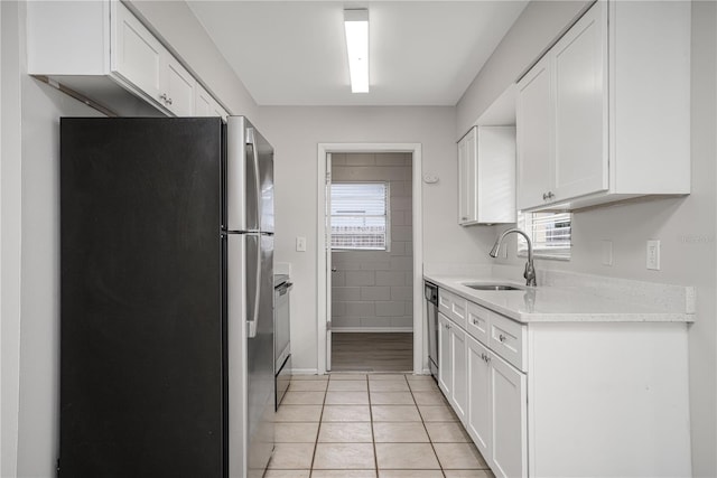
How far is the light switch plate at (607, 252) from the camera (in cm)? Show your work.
Opposite edges: (607, 239), (607, 265)
True size ≈ 12.5 cm
Size in the image = 265 − 239 = 26 px
Focal length ≈ 420 px
Distance from the camera = focal length × true size / size in the image = 420 × 12.5 / 26 = 201.9 cm
